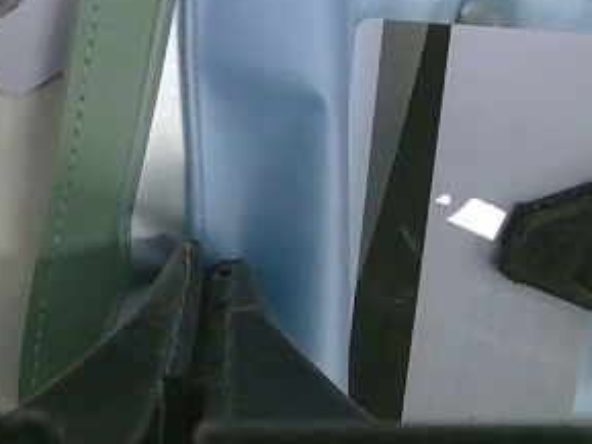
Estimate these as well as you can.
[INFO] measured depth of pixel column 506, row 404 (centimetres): 17.2
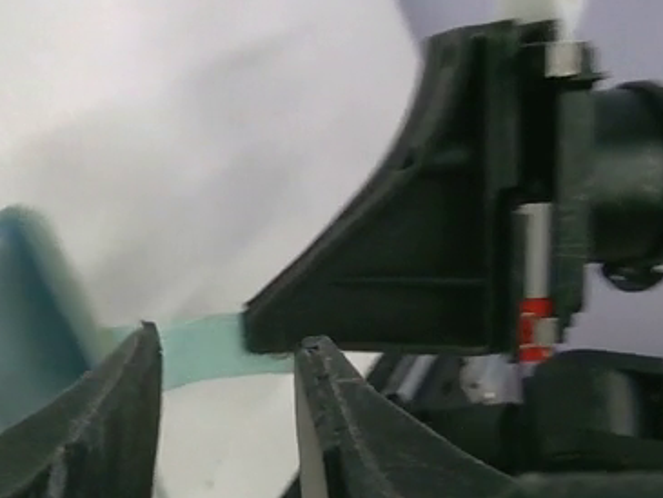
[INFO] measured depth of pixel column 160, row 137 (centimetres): 33.4
